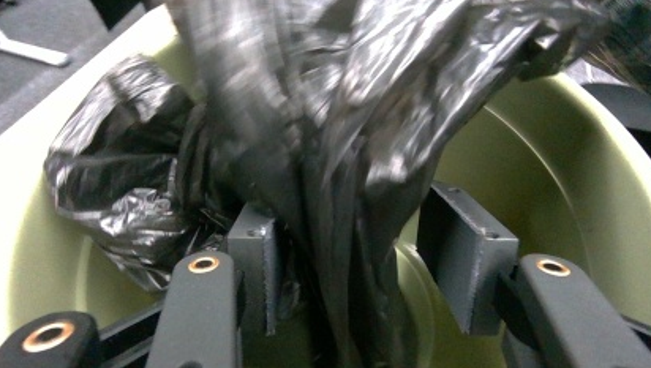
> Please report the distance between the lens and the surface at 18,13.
Around 71.1 inches.
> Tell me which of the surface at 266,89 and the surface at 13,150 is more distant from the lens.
The surface at 13,150.
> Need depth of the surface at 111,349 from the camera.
Around 2.4 inches.
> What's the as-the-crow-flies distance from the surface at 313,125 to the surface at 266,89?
Around 0.5 inches.
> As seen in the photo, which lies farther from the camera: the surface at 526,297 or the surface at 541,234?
The surface at 541,234.
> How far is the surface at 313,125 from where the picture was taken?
Around 3.1 inches.
